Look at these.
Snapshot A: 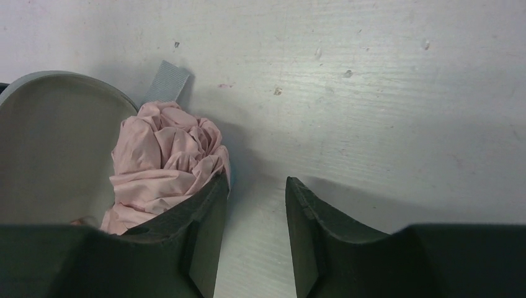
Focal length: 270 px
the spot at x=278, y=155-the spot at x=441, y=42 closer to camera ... the spot at x=441, y=42
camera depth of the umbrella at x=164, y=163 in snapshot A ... 15.7 cm
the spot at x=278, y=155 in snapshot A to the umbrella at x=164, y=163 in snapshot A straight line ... 6.9 cm
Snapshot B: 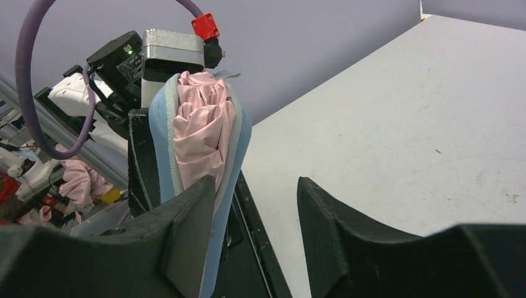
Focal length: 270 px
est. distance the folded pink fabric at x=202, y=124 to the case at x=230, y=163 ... 3.2 cm
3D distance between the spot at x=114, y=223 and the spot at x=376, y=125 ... 74.2 cm
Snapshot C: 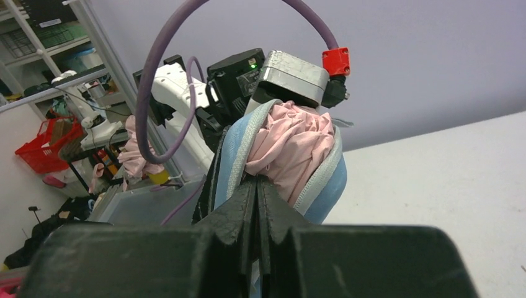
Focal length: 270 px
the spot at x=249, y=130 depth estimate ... 12.7 cm
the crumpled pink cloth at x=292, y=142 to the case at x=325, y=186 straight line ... 2.7 cm
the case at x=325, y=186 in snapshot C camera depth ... 12.9 cm
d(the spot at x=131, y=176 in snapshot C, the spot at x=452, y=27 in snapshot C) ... 98.8 cm
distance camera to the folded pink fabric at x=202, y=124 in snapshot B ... 13.8 cm
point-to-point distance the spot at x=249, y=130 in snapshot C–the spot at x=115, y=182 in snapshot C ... 99.6 cm
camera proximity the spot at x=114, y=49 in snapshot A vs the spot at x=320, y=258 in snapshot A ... the spot at x=320, y=258 in snapshot A
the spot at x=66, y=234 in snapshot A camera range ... 3.3 cm
